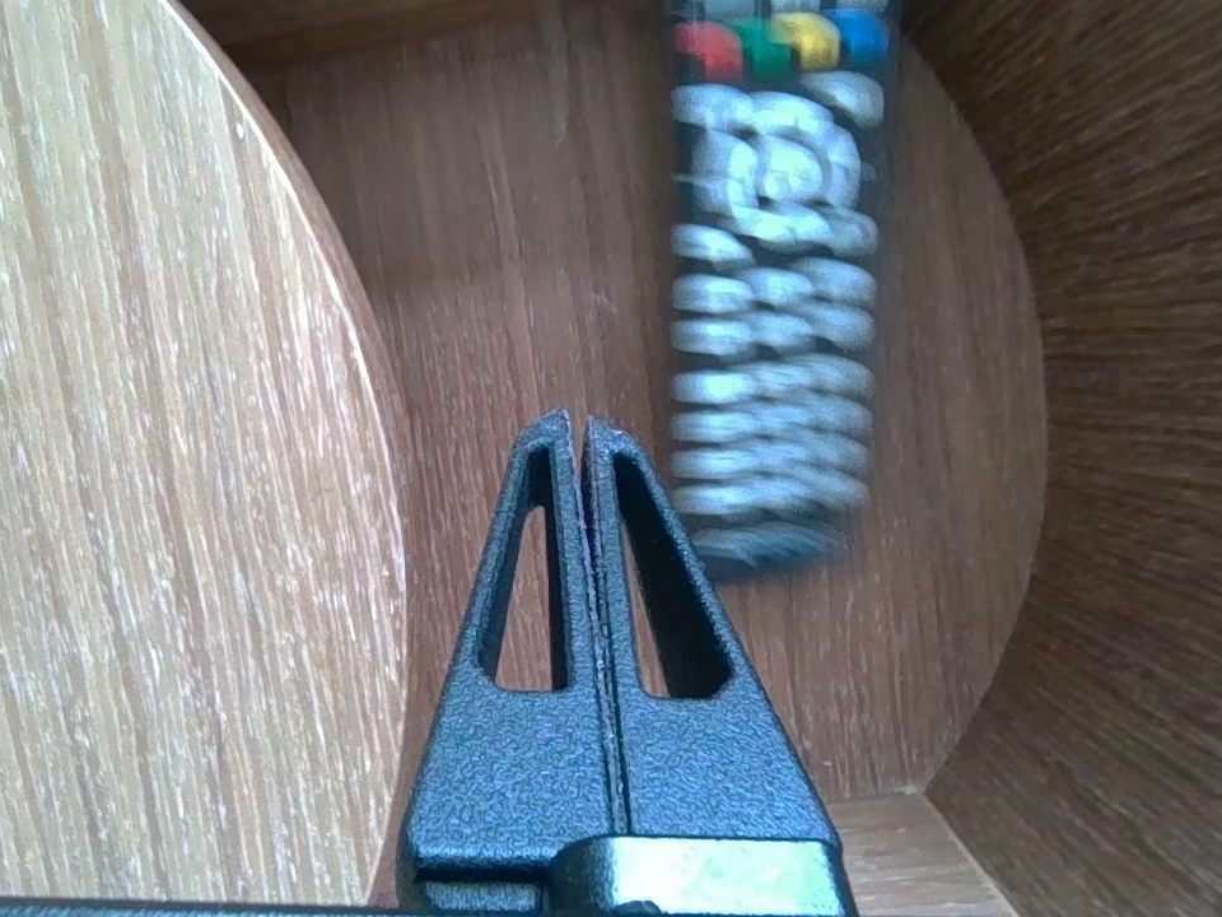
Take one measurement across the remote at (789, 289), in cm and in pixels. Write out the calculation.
Actual size ≈ 5.6 cm
Edges: (672, 289), (876, 289)
Apparent size = 876 - 672 = 204 px
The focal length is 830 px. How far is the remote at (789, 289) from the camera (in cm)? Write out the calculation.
Depth = focal length × actual size / apparent size = 830 × 5.6 / 204 = 22.8 cm
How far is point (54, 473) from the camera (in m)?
0.167
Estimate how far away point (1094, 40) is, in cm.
18.0
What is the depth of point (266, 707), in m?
0.166
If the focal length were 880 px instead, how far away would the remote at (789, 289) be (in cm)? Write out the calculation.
Depth = focal length × actual size / apparent size = 880 × 5.6 / 204 = 24.2 cm
